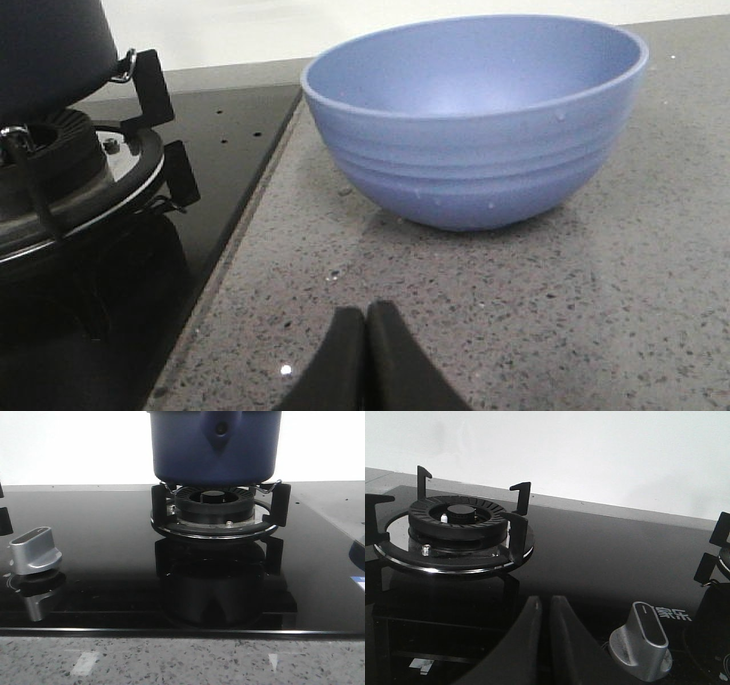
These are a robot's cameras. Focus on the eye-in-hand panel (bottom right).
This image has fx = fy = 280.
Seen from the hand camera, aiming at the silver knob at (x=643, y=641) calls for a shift down.
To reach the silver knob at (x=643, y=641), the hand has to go right.
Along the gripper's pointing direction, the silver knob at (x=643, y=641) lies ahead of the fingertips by 0.038 m.
